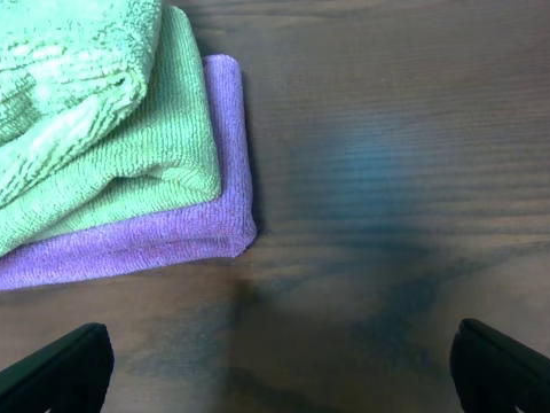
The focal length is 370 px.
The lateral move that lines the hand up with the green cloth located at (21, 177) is 94 millimetres left.
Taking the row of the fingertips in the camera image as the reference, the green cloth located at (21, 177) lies above it.
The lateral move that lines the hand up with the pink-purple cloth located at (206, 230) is 30 millimetres left.
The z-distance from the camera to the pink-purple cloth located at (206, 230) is 170 millimetres.
